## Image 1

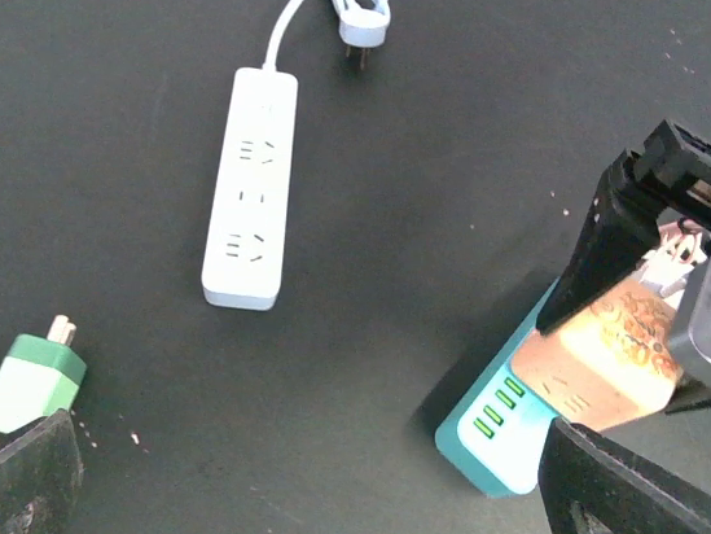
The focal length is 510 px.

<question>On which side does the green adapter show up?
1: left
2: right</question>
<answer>1</answer>
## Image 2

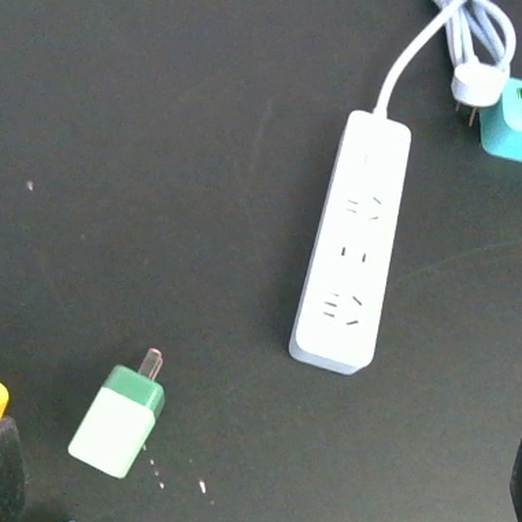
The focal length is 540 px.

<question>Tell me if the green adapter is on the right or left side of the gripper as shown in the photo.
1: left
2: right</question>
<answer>1</answer>
